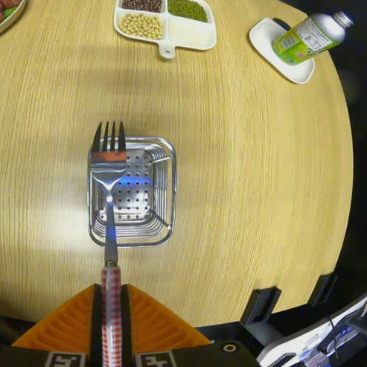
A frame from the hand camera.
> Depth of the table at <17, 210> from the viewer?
The camera sees the table at <17, 210> at a depth of 0.25 meters.
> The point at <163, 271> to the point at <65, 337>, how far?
The distance of the point at <163, 271> from the point at <65, 337> is about 0.25 meters.
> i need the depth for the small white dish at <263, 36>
From the look of it, the small white dish at <263, 36> is 0.35 meters from the camera.
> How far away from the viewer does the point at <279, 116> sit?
The z-distance from the camera to the point at <279, 116> is 0.36 meters.
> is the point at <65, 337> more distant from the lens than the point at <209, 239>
No.
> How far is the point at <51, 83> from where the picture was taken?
From the look of it, the point at <51, 83> is 0.26 meters from the camera.
